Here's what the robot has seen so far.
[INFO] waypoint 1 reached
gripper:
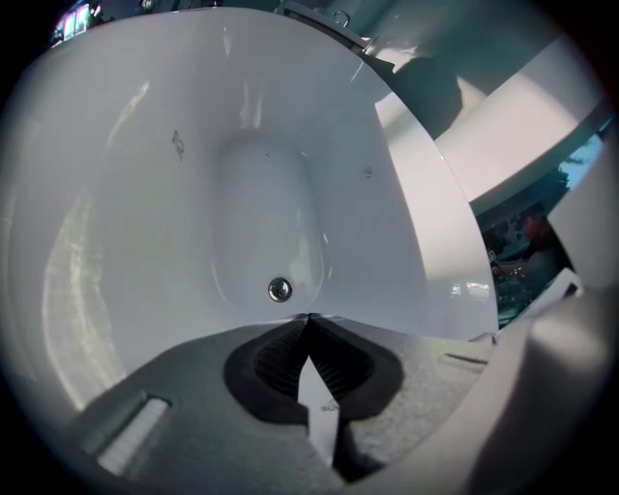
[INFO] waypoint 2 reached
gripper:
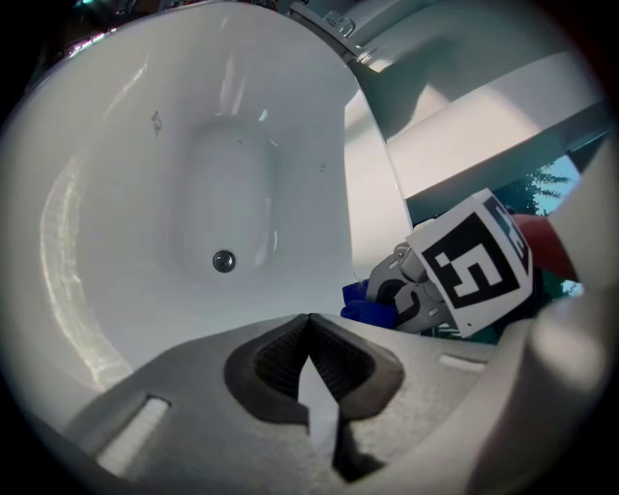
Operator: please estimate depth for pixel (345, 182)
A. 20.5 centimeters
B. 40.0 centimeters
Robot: B. 40.0 centimeters
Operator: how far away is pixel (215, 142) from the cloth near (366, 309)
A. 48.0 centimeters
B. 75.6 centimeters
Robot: B. 75.6 centimeters
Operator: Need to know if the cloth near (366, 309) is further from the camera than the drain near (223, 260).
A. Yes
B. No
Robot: B. No
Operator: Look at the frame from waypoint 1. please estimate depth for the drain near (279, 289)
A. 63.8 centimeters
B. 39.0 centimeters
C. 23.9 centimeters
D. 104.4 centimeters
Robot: B. 39.0 centimeters
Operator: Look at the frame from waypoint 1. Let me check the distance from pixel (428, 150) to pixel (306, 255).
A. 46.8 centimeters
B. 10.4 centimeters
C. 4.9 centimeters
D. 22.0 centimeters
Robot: A. 46.8 centimeters
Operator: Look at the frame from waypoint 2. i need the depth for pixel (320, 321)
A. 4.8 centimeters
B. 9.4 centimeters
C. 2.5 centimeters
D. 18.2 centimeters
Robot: B. 9.4 centimeters
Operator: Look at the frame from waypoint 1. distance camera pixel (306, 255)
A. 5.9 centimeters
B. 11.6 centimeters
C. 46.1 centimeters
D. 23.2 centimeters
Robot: C. 46.1 centimeters
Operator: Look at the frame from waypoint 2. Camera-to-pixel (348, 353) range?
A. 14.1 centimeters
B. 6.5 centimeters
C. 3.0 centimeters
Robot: B. 6.5 centimeters
